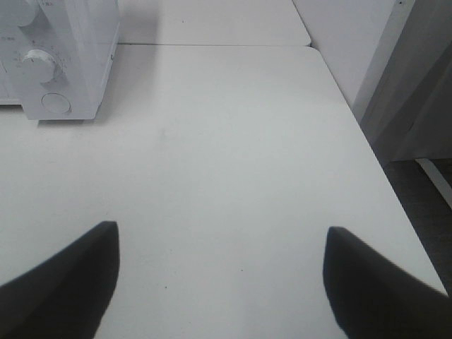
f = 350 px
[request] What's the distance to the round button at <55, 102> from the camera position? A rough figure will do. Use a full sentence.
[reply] The round button at <55, 102> has a depth from the camera of 48 cm.
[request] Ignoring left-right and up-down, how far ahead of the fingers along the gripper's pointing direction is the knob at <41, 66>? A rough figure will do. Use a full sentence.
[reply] Only counting the approach direction, the knob at <41, 66> is forward of the fingertip plane by 34 cm.
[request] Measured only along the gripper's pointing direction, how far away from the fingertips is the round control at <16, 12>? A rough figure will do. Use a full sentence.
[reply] The remaining forward travel before the fingers are even with the round control at <16, 12> is 31 cm.
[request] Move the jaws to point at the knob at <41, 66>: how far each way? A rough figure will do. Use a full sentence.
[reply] Pointing the fingers straight at the knob at <41, 66> calls for a shift of 21 cm to the left and 2 cm up.
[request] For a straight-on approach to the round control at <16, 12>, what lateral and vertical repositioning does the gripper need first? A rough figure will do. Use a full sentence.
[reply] Centering the claw on the round control at <16, 12> means moving it 22 cm to the left and 8 cm up.
